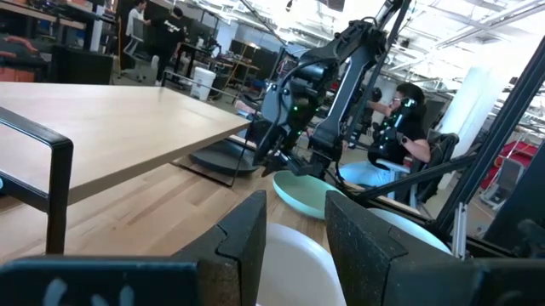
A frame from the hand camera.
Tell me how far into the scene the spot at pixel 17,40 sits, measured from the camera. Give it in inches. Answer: 100.0 inches from the camera.
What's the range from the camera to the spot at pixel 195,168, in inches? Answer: Estimated at 23.7 inches.
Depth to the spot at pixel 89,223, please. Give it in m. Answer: Roughly 0.347 metres.
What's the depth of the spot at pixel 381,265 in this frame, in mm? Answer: It's roughly 63 millimetres from the lens.
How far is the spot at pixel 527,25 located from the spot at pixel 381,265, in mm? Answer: Around 5045 millimetres, point to point.
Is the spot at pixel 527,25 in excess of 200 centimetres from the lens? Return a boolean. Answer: True
